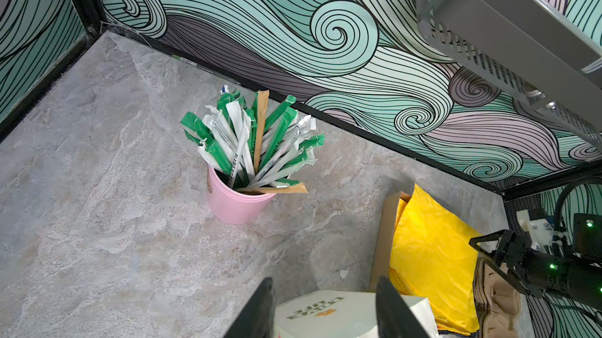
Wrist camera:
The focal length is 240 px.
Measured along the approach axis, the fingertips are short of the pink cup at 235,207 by 20 cm.
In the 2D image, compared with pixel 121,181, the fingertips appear lower.
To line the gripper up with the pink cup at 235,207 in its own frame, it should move 12 cm to the left and 13 cm down.
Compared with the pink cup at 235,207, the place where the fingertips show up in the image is lower.
